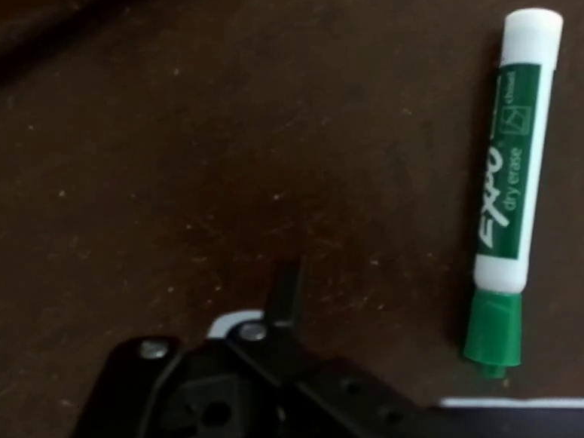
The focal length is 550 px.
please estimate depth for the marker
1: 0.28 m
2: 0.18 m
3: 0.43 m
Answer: 2
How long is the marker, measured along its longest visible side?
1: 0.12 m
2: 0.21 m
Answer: 1
